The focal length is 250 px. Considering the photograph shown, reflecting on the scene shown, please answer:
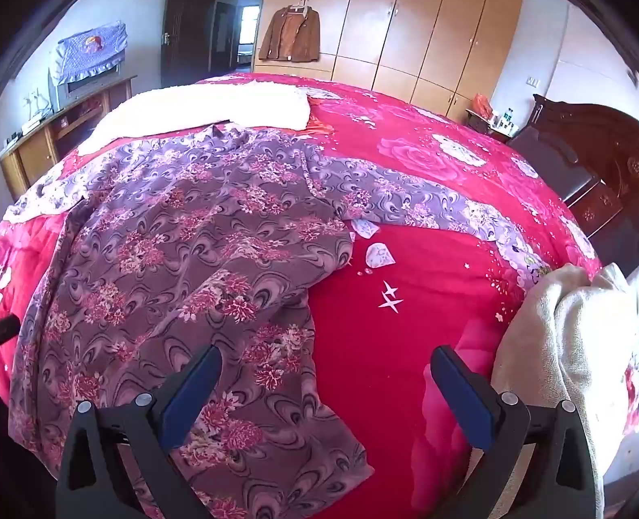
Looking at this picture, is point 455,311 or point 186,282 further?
point 455,311

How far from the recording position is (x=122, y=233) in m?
0.22

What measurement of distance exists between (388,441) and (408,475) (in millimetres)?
38

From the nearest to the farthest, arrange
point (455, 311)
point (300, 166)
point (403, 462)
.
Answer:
point (403, 462), point (455, 311), point (300, 166)

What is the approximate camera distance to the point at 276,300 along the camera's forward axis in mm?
197

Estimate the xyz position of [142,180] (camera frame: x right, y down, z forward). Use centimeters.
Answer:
(-28.6, -13.2, 31.5)

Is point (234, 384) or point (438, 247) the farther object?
point (438, 247)

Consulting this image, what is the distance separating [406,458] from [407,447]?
0.036ft

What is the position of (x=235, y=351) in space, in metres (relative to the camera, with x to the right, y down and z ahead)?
(-0.062, 0.067, 0.168)

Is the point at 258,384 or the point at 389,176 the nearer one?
the point at 258,384

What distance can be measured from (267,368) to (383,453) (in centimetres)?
11.7

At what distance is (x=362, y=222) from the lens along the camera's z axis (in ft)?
1.09

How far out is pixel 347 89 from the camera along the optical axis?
3.295ft

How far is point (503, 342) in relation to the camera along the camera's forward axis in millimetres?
230

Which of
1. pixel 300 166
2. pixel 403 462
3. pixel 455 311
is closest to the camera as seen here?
pixel 403 462

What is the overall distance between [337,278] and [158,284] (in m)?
0.18

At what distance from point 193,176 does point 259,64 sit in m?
2.37

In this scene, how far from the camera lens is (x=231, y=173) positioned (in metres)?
0.32

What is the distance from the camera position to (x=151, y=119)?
1.366 ft

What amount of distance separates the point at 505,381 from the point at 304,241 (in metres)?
0.26

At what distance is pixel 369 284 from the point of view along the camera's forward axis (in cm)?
26.4

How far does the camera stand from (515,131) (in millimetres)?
1405

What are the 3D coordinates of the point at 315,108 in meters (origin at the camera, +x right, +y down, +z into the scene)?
(-0.013, -0.466, 0.670)
